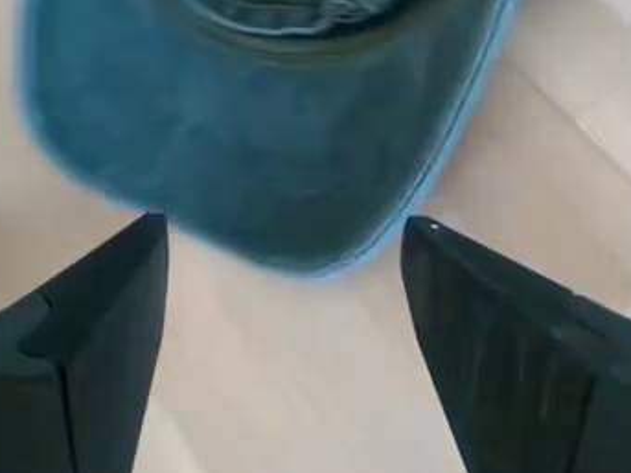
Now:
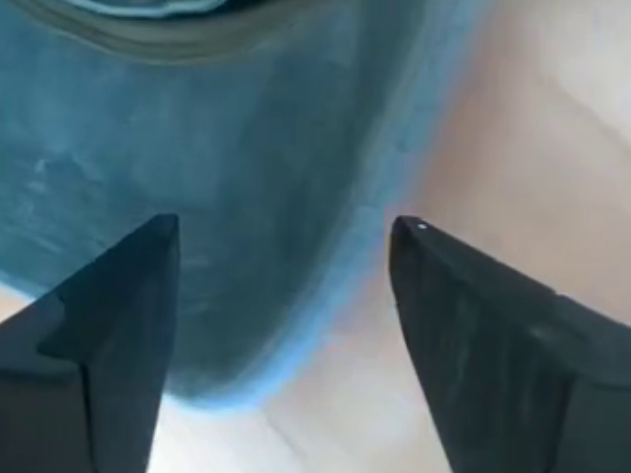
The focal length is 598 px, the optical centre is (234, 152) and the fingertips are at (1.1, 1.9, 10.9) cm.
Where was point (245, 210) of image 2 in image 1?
[343, 164]
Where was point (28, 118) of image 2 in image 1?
[177, 96]
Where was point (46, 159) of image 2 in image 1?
[189, 125]
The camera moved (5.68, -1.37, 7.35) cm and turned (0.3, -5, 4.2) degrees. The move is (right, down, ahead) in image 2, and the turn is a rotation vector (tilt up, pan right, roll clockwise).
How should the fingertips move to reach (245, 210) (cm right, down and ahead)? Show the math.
Match in image 1: (343, 164)
Lens distortion: small
Corrected for the turn = (343, 164) rotated by (-0.3, 5, -4.2) degrees = (399, 157)
Shift in x = 399 - 245 = 154 px
Pixels from centre = 399 - 234 = 165 px
Depth = (focal length * move right - pixels from centre * move ahead) / shift = (598 * 5.68 - 165 * 7.35) / 154 = (3396.64 - 1212.75) / 154 = 2183.89 / 154 = 14.2 cm
Right of the camera = (x - centre x) * depth / focal length = (245 - 234) * 14.2 / 598 = 0.3 cm
Down from the camera = (y - centre y) * depth / focal length = (210 - 152) * 14.2 / 598 = 1.4 cm
Offset = (right, down, depth) - fingertips = (0.3, 1.4, 14.2) - (1.1, 1.9, 10.9) = (-0.8, -0.5, 3.3) cm
Would the fingertips close on that exact spot? no
